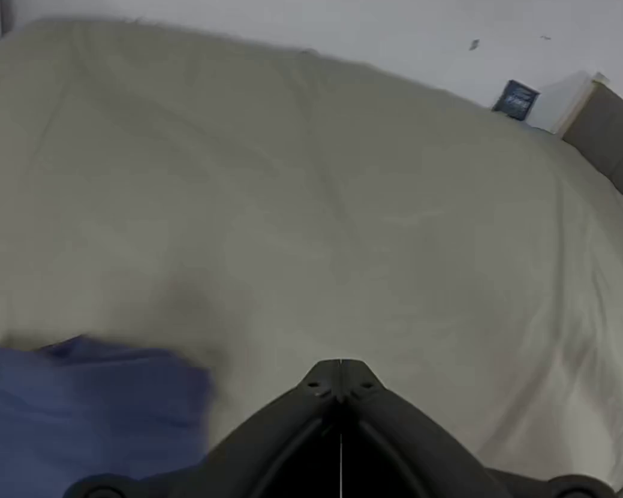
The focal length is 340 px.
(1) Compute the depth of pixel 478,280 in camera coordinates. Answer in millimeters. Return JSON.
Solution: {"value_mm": 447}
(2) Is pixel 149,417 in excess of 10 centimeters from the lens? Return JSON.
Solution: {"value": true}
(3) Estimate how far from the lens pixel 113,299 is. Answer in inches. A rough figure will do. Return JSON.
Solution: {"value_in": 12}
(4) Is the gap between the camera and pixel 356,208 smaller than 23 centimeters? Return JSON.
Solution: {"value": false}
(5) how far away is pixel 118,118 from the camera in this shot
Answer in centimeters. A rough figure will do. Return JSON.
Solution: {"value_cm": 47}
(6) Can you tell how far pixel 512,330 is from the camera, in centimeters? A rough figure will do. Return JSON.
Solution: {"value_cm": 40}
